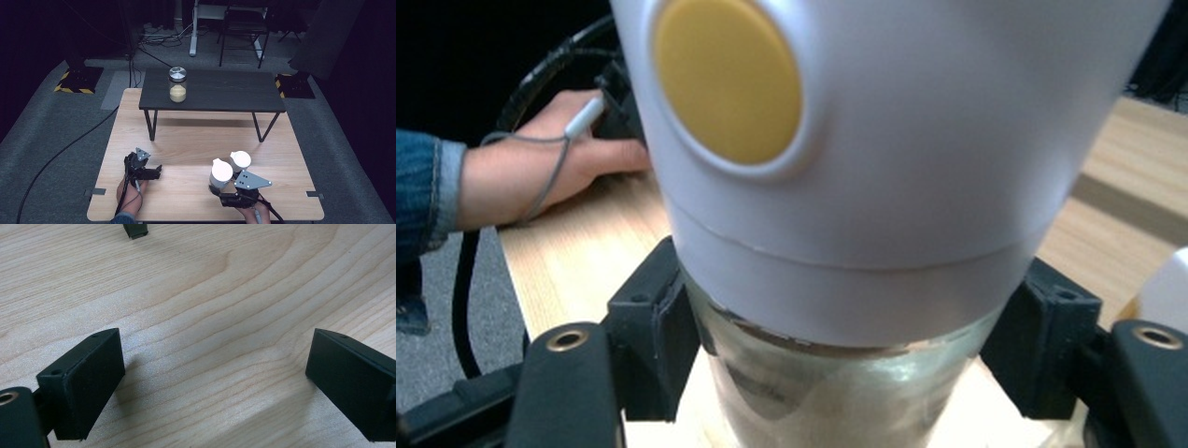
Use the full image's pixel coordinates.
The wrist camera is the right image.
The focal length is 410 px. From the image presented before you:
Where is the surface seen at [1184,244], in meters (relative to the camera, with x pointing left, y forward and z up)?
(-0.252, 0.258, -0.013)

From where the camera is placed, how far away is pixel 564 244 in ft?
0.88

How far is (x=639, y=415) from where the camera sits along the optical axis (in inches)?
2.82

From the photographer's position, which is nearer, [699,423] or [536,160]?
[699,423]

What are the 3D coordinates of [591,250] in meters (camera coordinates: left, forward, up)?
(0.131, 0.265, -0.018)

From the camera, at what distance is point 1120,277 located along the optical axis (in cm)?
23.8

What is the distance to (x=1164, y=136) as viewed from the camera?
0.36 meters

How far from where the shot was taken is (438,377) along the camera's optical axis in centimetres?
88.0

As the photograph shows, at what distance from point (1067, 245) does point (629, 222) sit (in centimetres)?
29.3

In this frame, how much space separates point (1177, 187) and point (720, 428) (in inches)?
14.30

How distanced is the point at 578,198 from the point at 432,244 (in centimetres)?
8.8

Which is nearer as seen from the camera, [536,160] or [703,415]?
[703,415]

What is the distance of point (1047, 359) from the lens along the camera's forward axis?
0.07 m

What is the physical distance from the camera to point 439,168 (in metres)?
0.24

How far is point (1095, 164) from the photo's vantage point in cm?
32.5

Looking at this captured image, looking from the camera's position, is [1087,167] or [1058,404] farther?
[1087,167]

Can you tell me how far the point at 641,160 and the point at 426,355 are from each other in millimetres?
1017

